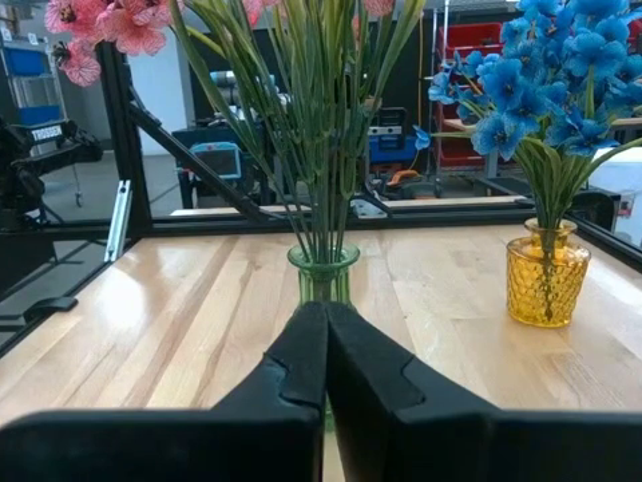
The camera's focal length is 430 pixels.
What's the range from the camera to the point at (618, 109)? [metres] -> 0.329 m
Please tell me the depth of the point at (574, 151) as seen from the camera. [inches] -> 12.5 in
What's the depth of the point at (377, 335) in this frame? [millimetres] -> 85 mm
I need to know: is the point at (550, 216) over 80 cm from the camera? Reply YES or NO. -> NO
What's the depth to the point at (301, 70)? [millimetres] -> 231 mm
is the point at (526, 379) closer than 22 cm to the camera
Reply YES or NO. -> NO
